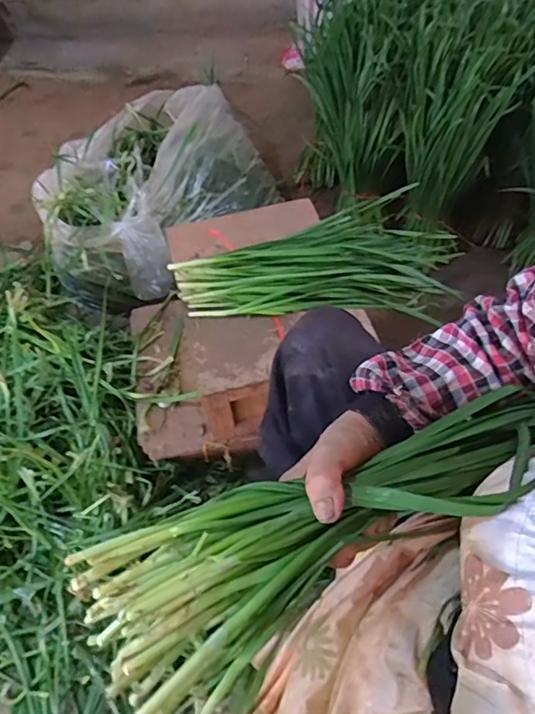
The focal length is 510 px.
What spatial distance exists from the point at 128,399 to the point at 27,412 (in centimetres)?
16.3

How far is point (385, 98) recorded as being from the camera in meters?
1.016

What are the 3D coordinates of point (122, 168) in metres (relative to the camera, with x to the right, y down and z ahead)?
(-0.293, -0.378, 1.045)

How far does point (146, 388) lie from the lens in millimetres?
855

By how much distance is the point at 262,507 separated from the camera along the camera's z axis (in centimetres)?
33.6

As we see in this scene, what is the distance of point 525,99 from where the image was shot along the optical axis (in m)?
0.895

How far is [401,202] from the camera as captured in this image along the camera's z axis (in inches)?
44.47

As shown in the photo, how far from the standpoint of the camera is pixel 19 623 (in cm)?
76.2

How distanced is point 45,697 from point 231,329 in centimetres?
58.8

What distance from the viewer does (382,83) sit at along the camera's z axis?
99.7 centimetres

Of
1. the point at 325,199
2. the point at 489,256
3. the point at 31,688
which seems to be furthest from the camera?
the point at 325,199

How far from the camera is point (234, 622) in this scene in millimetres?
304

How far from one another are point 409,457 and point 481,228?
0.944 meters

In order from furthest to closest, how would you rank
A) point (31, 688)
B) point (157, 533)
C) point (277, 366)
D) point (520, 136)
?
point (520, 136), point (31, 688), point (277, 366), point (157, 533)

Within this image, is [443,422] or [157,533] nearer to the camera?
[157,533]

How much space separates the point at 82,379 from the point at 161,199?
1.282 ft

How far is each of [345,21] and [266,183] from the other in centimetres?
34.4

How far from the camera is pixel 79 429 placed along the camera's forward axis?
829 millimetres

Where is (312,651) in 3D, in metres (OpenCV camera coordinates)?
(0.041, 0.267, 0.458)

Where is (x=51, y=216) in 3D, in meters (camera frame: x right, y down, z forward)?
(-0.387, -0.251, 0.924)

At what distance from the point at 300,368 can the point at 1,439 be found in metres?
0.539

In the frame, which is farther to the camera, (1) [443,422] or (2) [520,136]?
(2) [520,136]
